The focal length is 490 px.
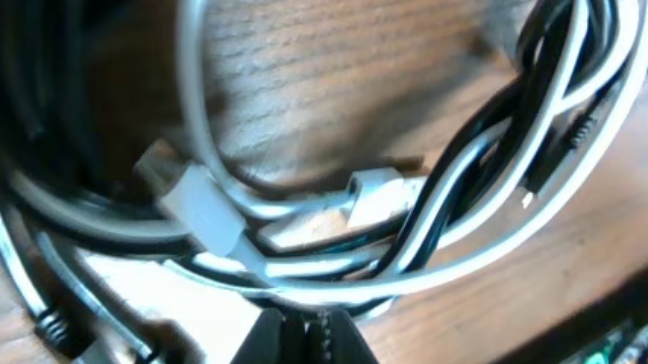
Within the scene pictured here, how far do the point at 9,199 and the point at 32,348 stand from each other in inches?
1.83

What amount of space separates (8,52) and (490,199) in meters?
0.09

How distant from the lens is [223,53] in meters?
0.09

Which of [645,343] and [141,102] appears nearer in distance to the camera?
[141,102]

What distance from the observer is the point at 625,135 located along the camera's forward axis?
0.20 m

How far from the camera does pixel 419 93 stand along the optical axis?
0.12 m

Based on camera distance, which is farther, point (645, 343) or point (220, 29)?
point (645, 343)

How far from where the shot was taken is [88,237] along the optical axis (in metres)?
0.08

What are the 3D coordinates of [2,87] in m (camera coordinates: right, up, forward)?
(-0.047, 0.014, 0.069)

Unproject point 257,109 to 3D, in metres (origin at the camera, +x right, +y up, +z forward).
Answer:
(-0.013, 0.014, 0.098)

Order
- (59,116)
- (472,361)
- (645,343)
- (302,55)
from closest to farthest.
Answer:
(59,116), (302,55), (472,361), (645,343)

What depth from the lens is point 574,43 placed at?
9.6 centimetres

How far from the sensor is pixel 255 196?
4.45 inches

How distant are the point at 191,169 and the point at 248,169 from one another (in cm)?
2.6

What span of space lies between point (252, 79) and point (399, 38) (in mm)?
34

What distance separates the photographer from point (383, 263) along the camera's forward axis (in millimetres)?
109

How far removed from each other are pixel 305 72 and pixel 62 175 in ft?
0.16

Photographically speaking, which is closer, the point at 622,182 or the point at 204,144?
the point at 204,144

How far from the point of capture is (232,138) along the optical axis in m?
0.10

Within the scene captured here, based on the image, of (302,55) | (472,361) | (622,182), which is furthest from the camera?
(472,361)

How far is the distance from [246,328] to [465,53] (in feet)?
0.32

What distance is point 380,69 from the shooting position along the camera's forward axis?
4.24 inches

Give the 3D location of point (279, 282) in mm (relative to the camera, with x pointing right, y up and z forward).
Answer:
(-9, -21, 102)
